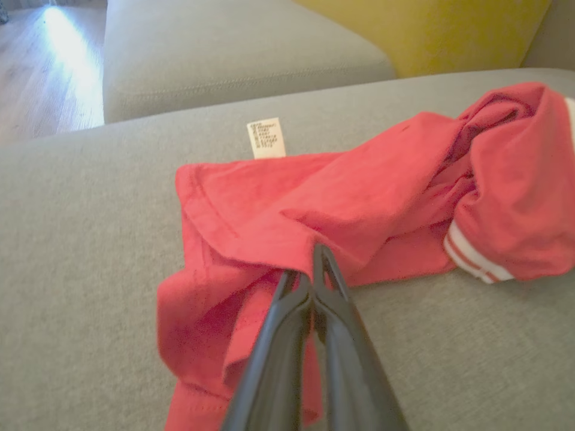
Say the depth of the care label at (267, 138). Use inches. Round it.
9 inches
Depth reading at the point at (164, 15)? Use inches. Round it.
28 inches
Estimate the camera's range to the point at (527, 276). Use inches. Round it.
6 inches
How far is the care label at (267, 138) to the garment at (382, 197)? Use inches. Round it.
5 inches
I'd like to know the distance between the yellow backrest at (424, 29) and the point at (164, 15). Use inches. Round it.
23 inches
From the viewpoint of this shot, is the garment at (382, 197) under 4 inches away? True or false?
false
